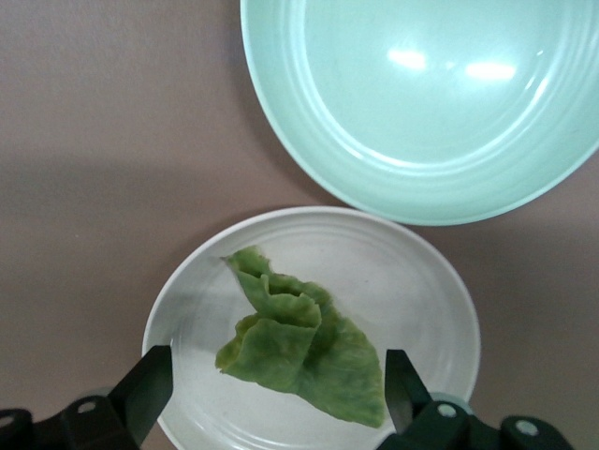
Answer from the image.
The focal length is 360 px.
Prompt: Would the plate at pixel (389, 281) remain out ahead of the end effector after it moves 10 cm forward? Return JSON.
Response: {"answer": false}

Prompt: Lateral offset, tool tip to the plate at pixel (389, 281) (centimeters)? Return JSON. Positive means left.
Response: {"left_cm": -6.2}

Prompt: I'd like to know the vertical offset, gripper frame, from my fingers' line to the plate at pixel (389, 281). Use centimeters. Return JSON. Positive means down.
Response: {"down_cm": -2.7}

